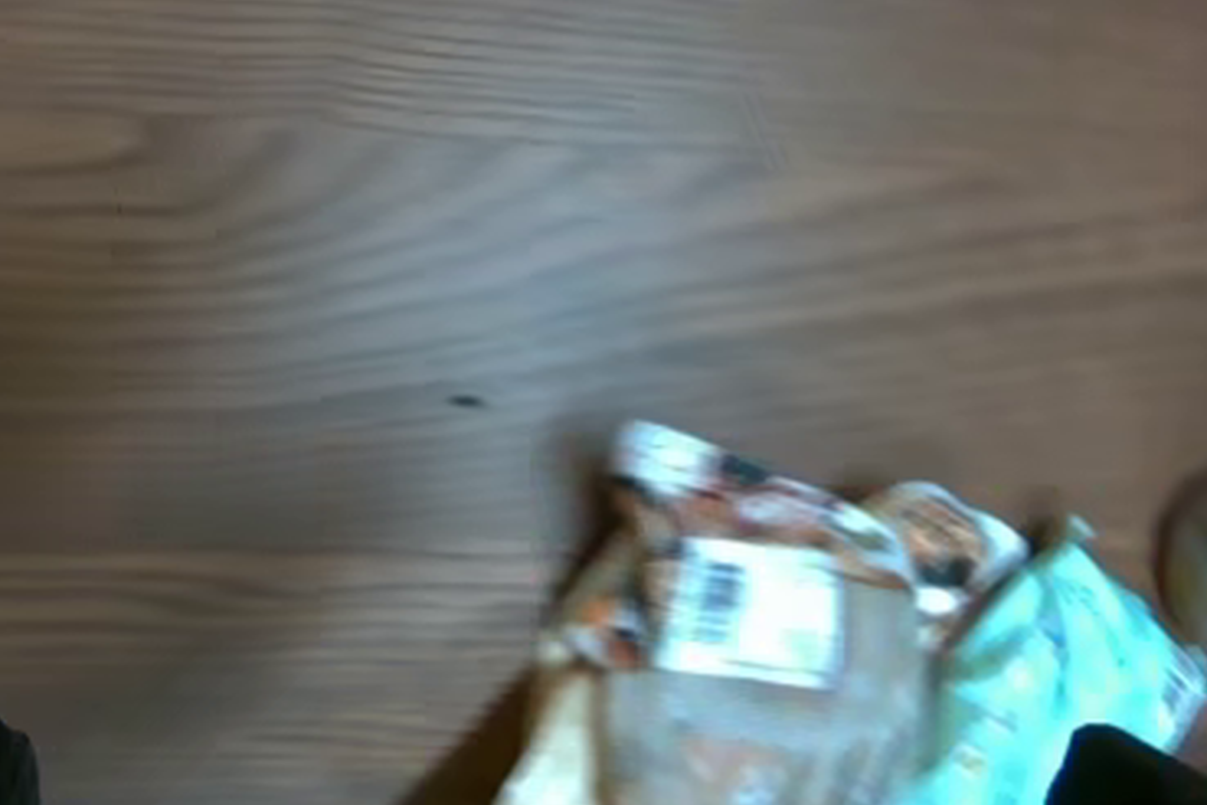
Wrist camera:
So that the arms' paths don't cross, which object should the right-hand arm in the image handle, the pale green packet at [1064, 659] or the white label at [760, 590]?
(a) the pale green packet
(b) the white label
a
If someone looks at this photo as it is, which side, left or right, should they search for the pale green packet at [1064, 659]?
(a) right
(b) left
a
